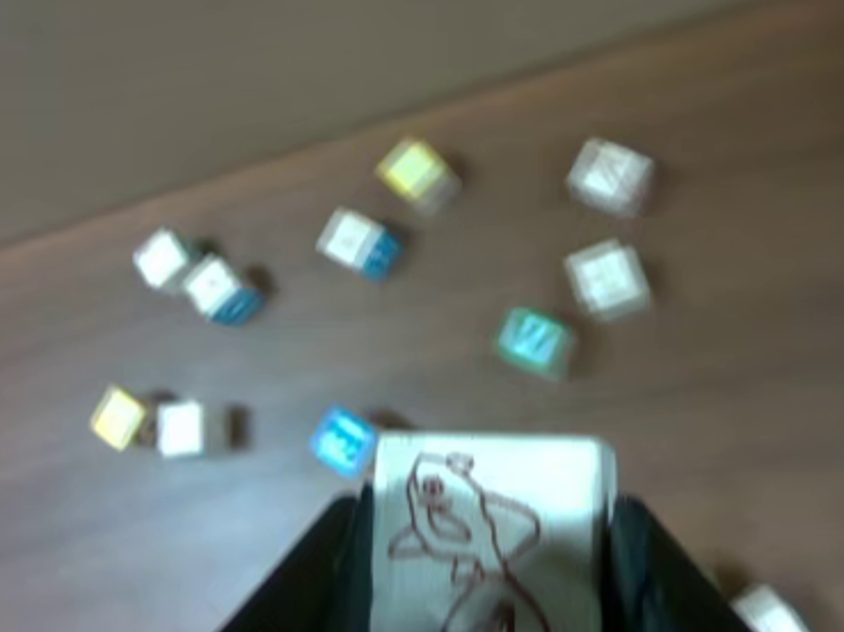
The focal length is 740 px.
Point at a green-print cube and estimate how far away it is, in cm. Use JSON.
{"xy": [536, 340], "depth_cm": 41.2}
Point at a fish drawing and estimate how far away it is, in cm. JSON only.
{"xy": [470, 532], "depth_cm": 8.7}
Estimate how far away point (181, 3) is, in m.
0.392
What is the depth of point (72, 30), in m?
0.397
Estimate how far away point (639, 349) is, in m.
0.435
